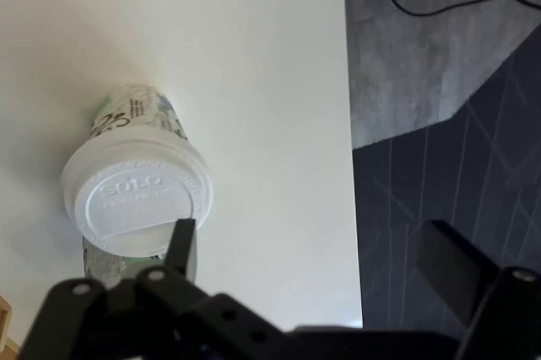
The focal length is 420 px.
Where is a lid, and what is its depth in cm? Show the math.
Position in the image: (135, 177)
Endpoints: (80, 231), (191, 147)
Size in the image = sqrt((191 - 80)**2 + (231 - 147)**2) = 139 px
True size ~ 8.0 cm
Distance = focal length * true size / size in the image = 420 * 8.0 / 139 = 24.2 cm
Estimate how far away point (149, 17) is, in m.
0.299
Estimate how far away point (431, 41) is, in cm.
132.1
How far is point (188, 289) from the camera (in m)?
0.108
